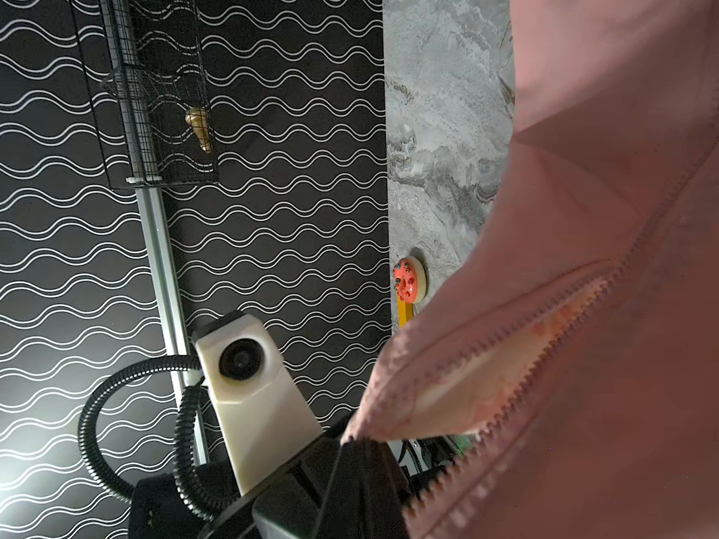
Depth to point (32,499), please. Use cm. 55.6 cm from the camera.
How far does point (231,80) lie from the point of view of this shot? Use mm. Depth: 545 mm.
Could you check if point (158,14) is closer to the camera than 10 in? no
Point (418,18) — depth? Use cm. About 43.7 cm from the camera.
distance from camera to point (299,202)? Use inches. Around 24.2 in.
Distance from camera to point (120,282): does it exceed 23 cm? yes
